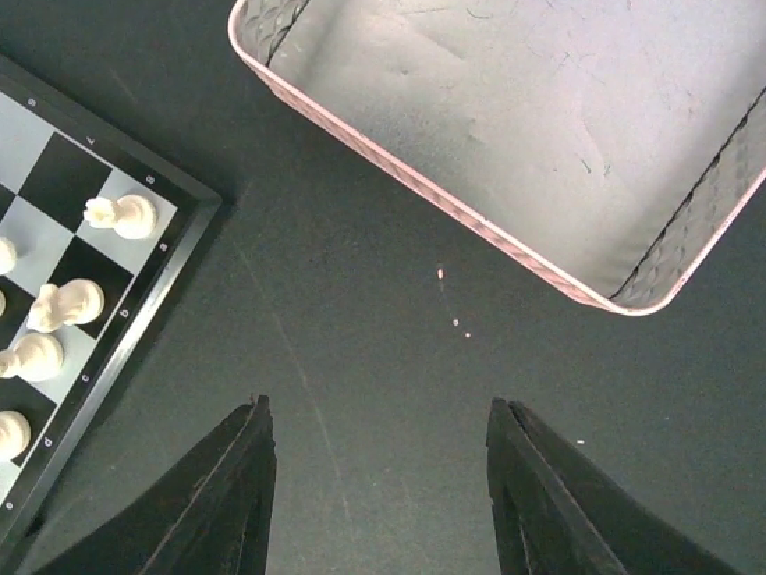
The horizontal offset in the image from the tool tip to the tray at (585, 80) is 0.082 m to the right.
Compared with the jaws, the white pawn at (130, 216) is off to the left.
In the plane normal to the approach direction, the tool must move to align with the board at (18, 156) by 0.151 m to the left and 0.005 m up.
